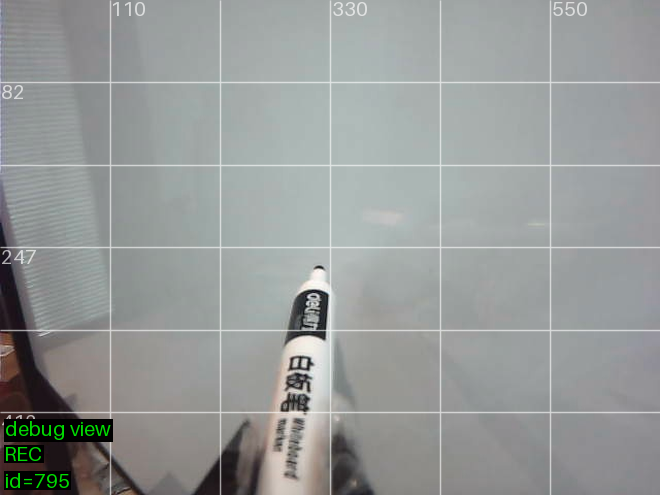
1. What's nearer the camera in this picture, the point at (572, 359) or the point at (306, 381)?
That's the point at (306, 381).
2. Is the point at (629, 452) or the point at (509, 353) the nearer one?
That would be the point at (629, 452).
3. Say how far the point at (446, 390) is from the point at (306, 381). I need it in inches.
Looks like 5.0 inches.
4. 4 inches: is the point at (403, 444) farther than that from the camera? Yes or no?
Yes.
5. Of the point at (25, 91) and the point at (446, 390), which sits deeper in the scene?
Looks like the point at (25, 91).
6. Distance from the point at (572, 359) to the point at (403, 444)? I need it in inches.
Around 4.0 inches, point to point.
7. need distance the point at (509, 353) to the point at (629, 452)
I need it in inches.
2.1 inches
